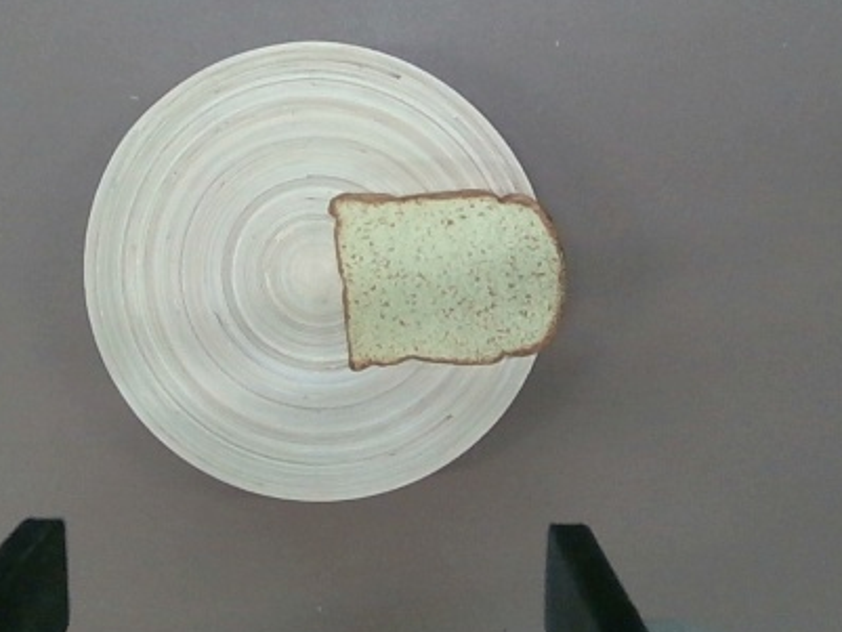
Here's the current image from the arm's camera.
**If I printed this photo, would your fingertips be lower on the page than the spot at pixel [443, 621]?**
no

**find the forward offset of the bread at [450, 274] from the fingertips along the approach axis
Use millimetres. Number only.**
344

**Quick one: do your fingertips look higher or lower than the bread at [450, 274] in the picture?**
lower

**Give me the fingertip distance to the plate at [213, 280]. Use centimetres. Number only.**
39.3

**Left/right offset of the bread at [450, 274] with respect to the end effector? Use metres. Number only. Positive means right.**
+0.065

